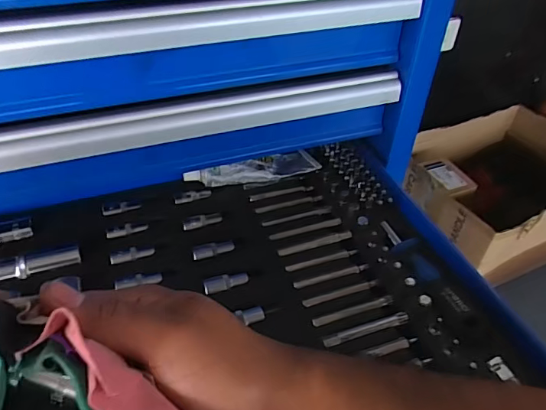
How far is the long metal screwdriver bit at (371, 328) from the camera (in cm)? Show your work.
Opposite edges: (323, 343), (408, 316)
Real size ~ 6.9 cm
Apparent size = sqrt((408 - 323)**2 + (343 - 316)**2) = 89 px
Focal length ~ 460 px
Depth = focal length * real size / apparent size = 460 * 6.9 / 89 = 35.7 cm
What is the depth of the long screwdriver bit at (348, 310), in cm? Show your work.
Opposite edges: (312, 324), (392, 299)
Real size ~ 6.6 cm
Apparent size = sqrt((392 - 312)**2 + (324 - 299)**2) = 84 px
Depth = focal length * real size / apparent size = 460 * 6.6 / 84 = 36.1 cm
